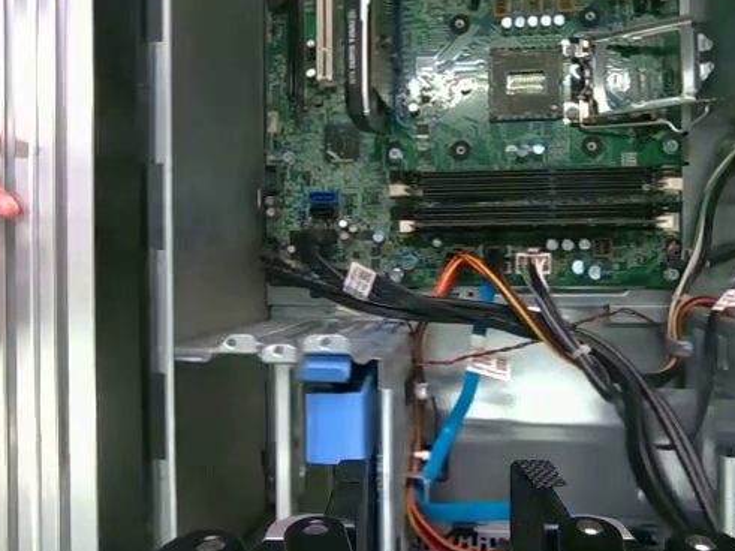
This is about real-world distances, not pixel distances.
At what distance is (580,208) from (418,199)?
9.2 cm

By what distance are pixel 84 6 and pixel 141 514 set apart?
35.7 centimetres

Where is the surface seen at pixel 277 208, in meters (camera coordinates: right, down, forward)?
(-0.055, -0.041, 0.370)

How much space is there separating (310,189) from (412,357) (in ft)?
0.421

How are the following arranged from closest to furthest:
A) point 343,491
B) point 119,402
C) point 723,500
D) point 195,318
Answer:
point 343,491
point 723,500
point 119,402
point 195,318

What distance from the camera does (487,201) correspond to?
13.39 inches

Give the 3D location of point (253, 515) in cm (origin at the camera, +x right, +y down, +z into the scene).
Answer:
(-6.6, 14.0, 35.2)

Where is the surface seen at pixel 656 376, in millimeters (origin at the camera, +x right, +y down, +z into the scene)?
(149, 52, 298)

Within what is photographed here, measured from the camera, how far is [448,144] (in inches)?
13.81

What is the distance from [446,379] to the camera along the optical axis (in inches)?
13.78

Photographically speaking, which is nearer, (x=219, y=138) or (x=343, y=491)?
(x=343, y=491)

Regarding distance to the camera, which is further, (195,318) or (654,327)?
(654,327)

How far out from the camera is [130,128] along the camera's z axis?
21.7 cm

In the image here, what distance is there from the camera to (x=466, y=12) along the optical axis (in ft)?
1.135

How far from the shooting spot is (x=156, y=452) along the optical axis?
224 millimetres

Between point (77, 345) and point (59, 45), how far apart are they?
210 mm

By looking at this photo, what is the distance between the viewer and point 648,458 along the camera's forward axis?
0.787 feet

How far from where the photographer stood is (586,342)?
0.945ft

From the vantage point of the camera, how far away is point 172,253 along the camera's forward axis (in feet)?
0.745

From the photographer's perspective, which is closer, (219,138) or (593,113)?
(219,138)

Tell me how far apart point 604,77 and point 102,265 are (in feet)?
0.903

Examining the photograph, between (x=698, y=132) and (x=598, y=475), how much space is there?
213 mm

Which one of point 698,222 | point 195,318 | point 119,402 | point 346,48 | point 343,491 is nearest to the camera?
point 343,491
